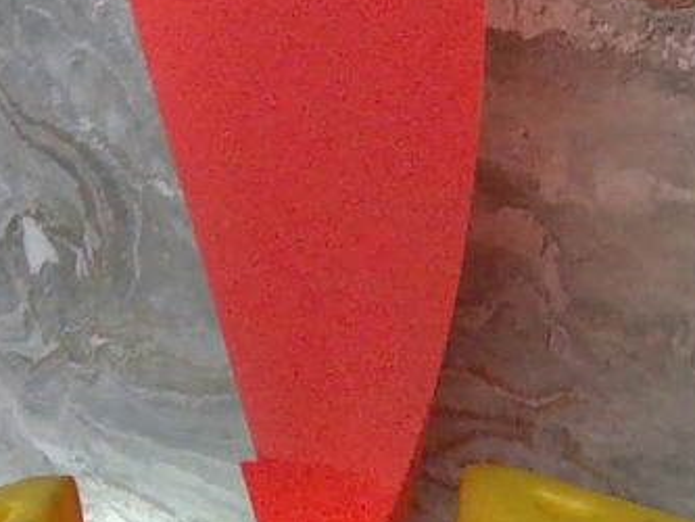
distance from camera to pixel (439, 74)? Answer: 12.2 centimeters.
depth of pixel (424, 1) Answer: 12.0 centimeters.
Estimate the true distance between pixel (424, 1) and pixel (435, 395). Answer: 6.6 centimeters.
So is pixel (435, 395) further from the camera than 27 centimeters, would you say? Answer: No.
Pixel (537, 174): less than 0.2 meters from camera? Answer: Yes.
